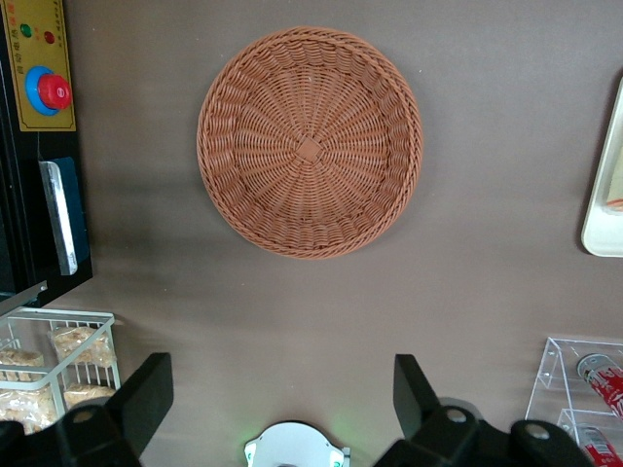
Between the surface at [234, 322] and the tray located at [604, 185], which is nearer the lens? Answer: The tray located at [604, 185].
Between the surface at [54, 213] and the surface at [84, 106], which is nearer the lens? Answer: The surface at [54, 213].
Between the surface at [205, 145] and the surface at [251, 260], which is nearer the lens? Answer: The surface at [205, 145].
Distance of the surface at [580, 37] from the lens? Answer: The camera is 18.4 inches from the surface at [580, 37].
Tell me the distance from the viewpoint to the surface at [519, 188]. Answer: Roughly 21.0 inches from the viewpoint.
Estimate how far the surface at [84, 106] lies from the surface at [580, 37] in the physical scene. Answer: Around 26.6 inches.
